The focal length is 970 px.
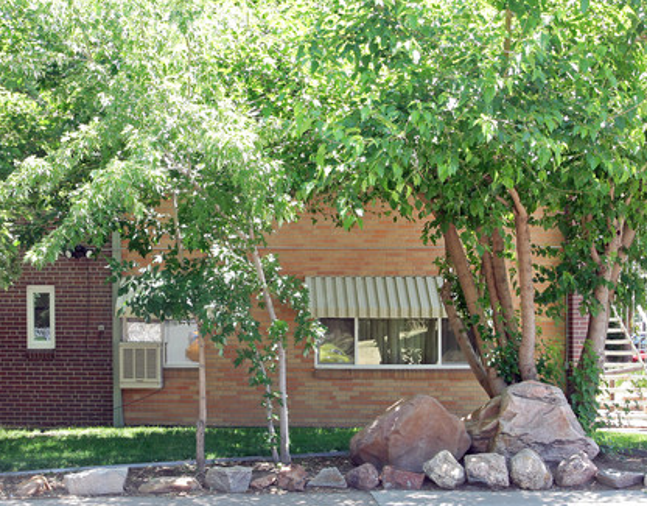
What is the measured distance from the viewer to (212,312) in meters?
10.8

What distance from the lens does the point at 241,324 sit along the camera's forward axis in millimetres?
10974

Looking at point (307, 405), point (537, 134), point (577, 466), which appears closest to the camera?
point (537, 134)

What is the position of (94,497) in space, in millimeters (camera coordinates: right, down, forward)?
(-2455, 2613, 10372)

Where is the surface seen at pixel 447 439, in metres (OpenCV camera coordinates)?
(1.43, 2.16, 11.39)

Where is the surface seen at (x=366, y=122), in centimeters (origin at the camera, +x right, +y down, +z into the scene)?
(42, -128, 953)

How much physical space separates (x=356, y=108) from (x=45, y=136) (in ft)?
13.2

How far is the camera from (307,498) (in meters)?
10.2

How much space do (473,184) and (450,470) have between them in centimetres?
319

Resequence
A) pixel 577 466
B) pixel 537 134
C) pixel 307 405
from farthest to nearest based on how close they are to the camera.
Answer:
1. pixel 307 405
2. pixel 577 466
3. pixel 537 134

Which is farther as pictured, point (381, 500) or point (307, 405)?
point (307, 405)

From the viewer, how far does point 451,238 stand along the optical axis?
12.8m

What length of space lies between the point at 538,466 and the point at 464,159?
345 cm

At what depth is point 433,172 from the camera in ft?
36.3

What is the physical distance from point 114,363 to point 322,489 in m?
6.93

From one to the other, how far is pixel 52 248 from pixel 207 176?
1.88 metres

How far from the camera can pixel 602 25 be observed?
10.3 meters

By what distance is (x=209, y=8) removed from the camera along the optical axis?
1027cm

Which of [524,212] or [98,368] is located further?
[98,368]

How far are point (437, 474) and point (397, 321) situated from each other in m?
6.20

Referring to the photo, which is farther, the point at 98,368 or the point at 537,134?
the point at 98,368

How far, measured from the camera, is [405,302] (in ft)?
53.6

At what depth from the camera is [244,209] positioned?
1047cm
